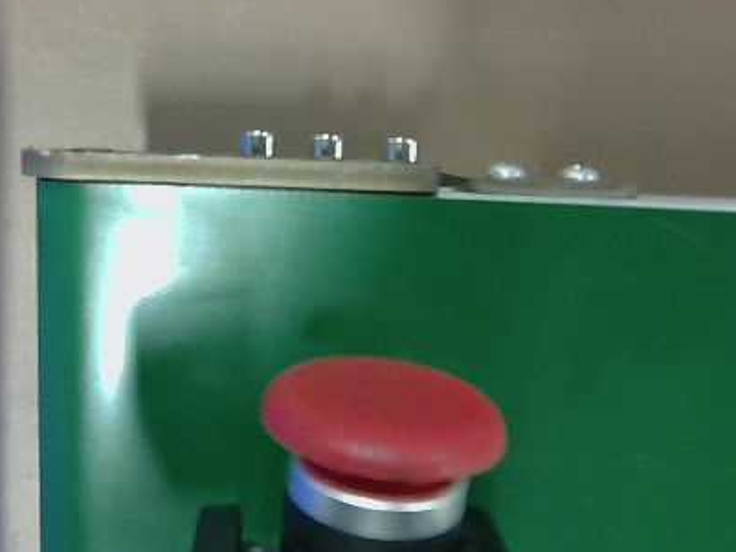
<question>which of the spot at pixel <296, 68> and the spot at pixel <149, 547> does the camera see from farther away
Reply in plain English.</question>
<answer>The spot at pixel <296, 68>, it's more distant.</answer>
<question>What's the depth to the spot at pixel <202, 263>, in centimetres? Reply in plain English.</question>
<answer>About 16.5 centimetres from the camera.</answer>
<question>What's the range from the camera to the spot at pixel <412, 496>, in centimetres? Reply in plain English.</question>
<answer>13.2 centimetres or so.</answer>
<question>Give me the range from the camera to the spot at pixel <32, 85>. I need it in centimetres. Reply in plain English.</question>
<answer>Somewhere near 22.1 centimetres.</answer>
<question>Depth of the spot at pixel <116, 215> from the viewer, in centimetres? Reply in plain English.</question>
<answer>Depth: 16.1 centimetres.</answer>
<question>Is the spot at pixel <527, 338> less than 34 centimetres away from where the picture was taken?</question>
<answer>yes</answer>
